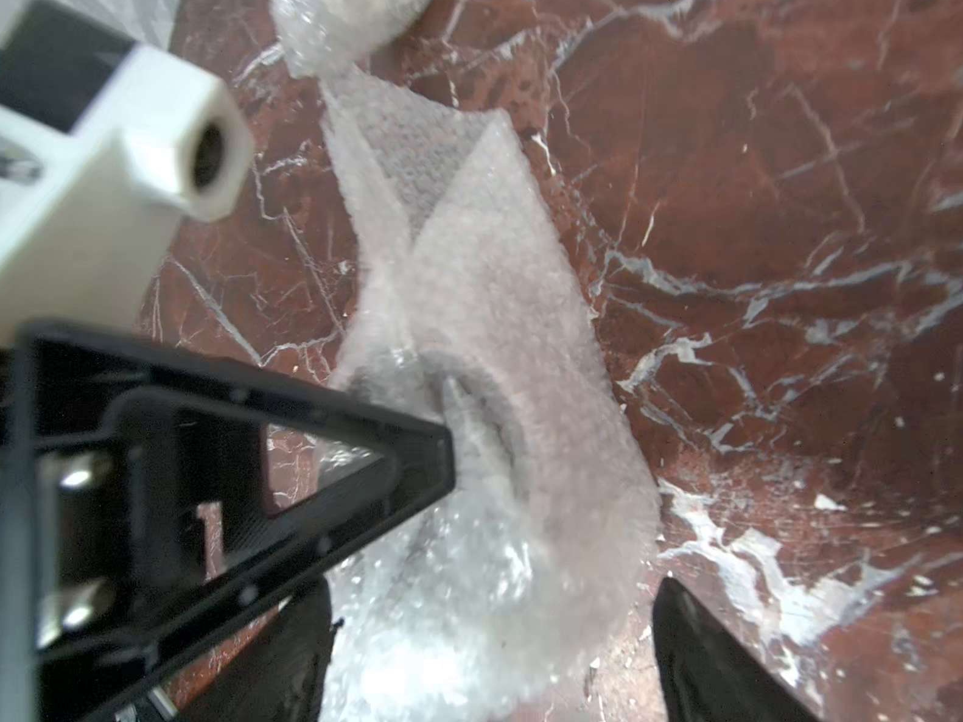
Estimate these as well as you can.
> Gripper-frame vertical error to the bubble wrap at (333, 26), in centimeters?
The gripper should go 14.4cm up.
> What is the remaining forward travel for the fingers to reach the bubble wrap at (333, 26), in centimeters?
23.1cm.
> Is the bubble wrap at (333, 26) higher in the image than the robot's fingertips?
Yes.
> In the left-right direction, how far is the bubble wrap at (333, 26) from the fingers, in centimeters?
9.3cm to the left, roughly.
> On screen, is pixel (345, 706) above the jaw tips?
No.
